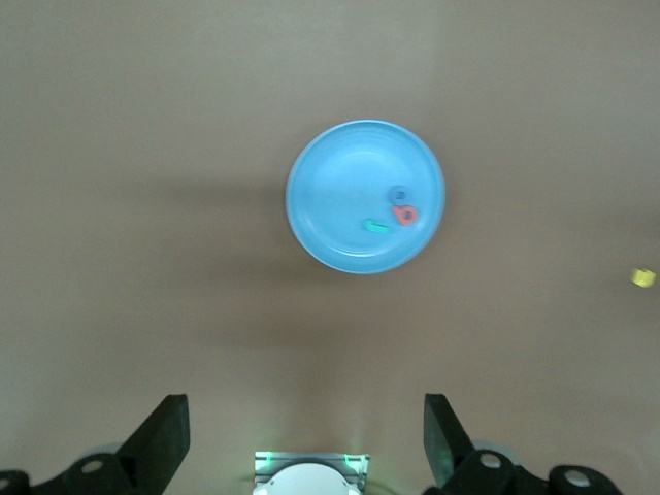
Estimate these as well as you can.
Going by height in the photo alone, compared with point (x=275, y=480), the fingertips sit higher.
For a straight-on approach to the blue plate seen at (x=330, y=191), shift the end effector 0.6 cm right and 10.9 cm up.
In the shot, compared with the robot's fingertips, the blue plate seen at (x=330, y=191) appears higher.
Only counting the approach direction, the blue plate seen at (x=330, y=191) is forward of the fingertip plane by 36.2 cm.
